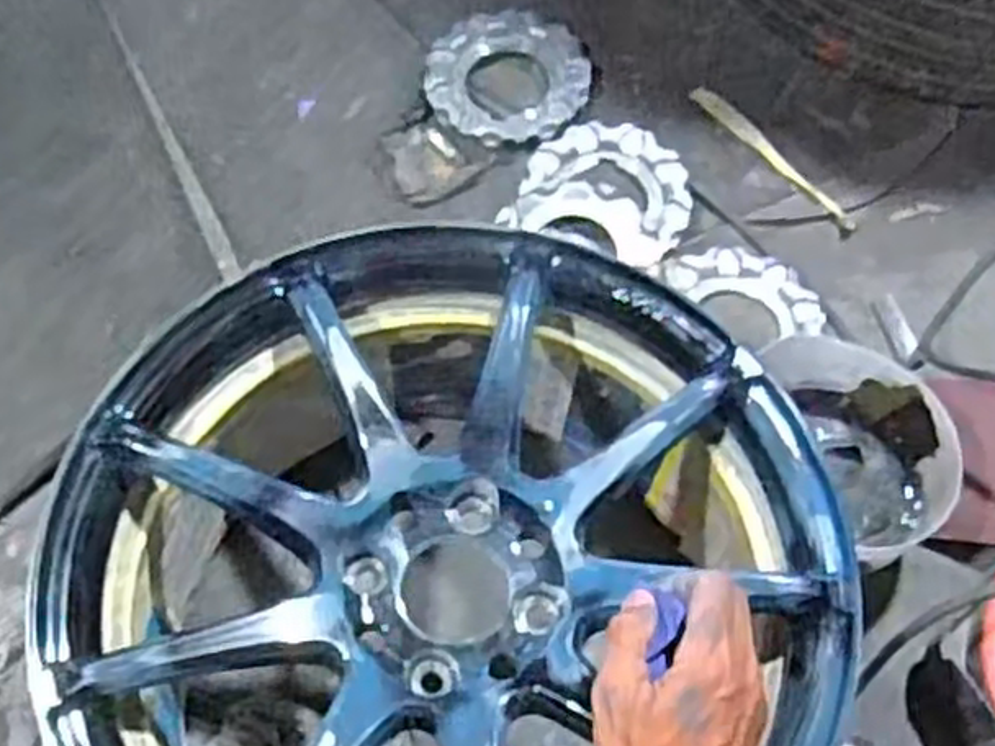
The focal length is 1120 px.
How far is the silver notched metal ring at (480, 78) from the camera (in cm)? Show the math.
Endpoints: (421, 79), (593, 79)
Actual size ≈ 14.6 cm
Apparent size = 593 - 421 = 172 px
Distance = focal length · actual size / apparent size = 1120 · 14.6 / 172 = 95.1 cm
